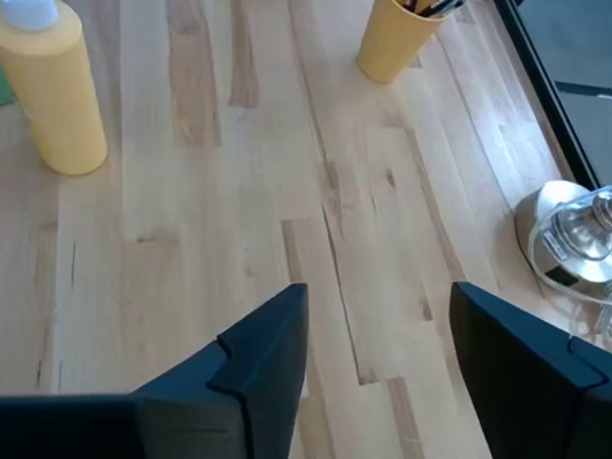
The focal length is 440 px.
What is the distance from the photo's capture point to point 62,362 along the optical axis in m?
0.320

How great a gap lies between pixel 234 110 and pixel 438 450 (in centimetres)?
36.6

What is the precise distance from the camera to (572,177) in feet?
1.790

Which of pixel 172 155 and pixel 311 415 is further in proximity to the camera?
pixel 172 155

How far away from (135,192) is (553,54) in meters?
2.440

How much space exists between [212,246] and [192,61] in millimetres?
205

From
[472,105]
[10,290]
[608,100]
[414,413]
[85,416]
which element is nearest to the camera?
[85,416]

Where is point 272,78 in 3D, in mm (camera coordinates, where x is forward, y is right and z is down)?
(480, -35, -162)

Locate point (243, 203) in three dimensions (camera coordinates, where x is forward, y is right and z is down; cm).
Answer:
(40.8, -5.5, -2.4)

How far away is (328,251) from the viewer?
41.0 centimetres

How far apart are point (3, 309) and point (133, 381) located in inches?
4.01

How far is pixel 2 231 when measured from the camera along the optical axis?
34.7 cm

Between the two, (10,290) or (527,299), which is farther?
(527,299)

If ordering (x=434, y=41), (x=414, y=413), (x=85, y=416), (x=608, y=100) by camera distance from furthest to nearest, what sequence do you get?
(x=608, y=100) > (x=434, y=41) > (x=414, y=413) > (x=85, y=416)

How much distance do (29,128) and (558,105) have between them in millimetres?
616

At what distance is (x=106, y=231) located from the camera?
36.6 centimetres

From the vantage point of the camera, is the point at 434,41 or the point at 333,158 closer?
the point at 333,158

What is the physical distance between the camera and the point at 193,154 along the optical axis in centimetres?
41.6

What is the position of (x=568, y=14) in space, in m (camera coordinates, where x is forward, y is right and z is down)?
(2.380, 1.504, -1.239)

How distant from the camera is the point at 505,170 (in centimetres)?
51.8

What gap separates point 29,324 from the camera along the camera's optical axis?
325mm

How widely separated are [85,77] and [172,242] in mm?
137

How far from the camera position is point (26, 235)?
13.79 inches
